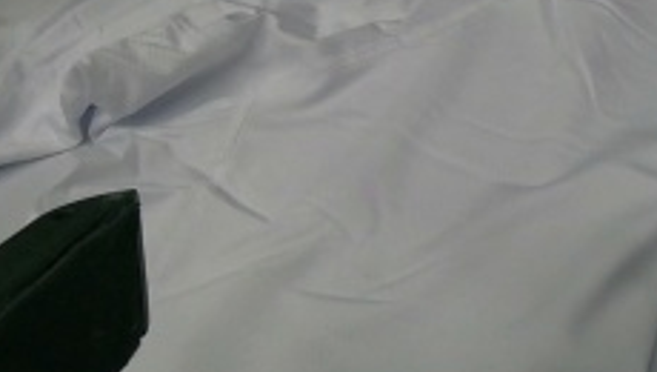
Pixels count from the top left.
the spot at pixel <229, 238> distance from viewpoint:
0.213 m
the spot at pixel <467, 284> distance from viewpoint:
0.178 m
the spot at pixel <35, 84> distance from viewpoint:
0.302 m
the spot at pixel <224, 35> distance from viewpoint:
0.269 m
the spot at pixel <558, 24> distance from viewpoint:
0.249 m
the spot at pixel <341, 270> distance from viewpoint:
0.192 m
